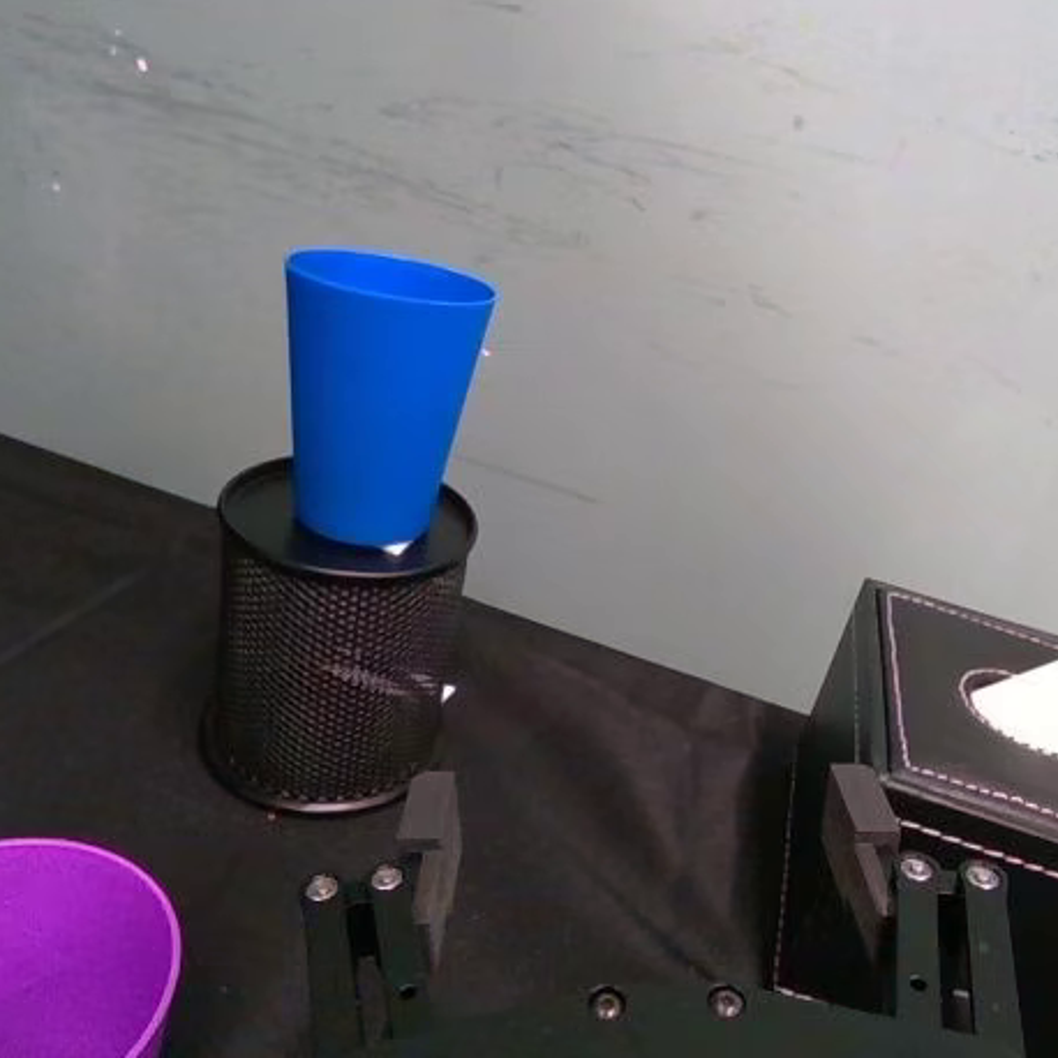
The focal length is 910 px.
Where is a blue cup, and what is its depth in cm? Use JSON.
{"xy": [384, 329], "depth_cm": 25.0}
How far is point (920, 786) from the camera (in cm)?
23.9
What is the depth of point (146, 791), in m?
0.30
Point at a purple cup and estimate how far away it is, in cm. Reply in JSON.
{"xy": [5, 948], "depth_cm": 19.0}
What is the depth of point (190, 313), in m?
0.78
